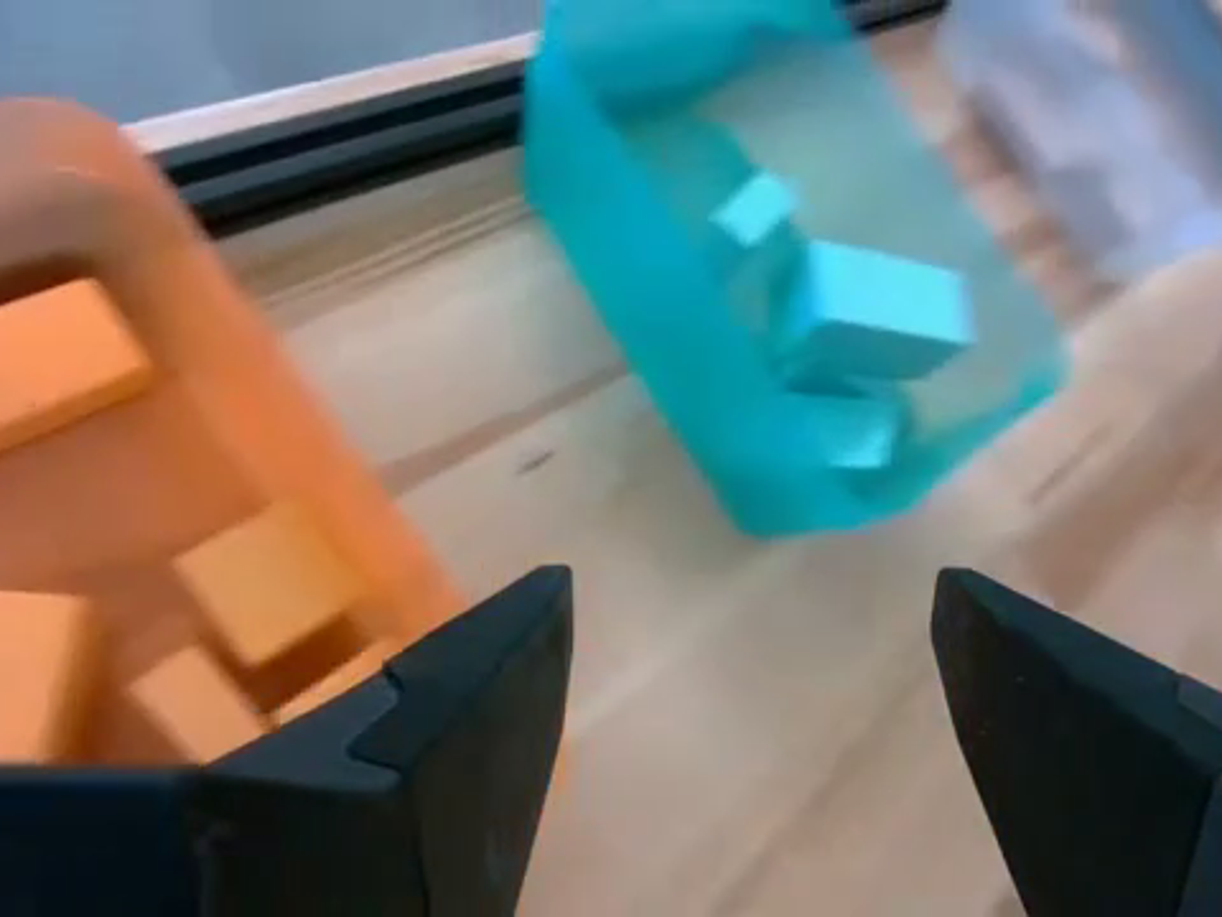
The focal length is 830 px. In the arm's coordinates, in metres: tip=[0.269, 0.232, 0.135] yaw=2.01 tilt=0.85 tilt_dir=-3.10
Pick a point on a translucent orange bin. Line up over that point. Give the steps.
Translucent orange bin: pixel (49, 485)
Where the gripper would land: (519, 725)
Error right in the image ≈ -0.125 m
Error up in the image ≈ 0.051 m
Image right, in the arm's axes = (cos(yaw), sin(yaw)) = (cos(2.01), sin(2.01)) = (-0.425, 0.905)
Image up, in the arm's axes = (-sin(yaw), cos(yaw)) = (-0.905, -0.425)
Move = error right × image right + error up × image up = -0.125 × (-0.425, 0.905) + 0.051 × (-0.905, -0.425) = (0.007, -0.135) m
Goal = tip + move = (0.269, 0.232) + (0.007, -0.135) = (0.276, 0.097) m
Length of the move = √(0.007² + (-0.135)²) = 0.135 m
Lined up to begin with (within 0.02 m)? 0.135 ≥ 0.02, so no
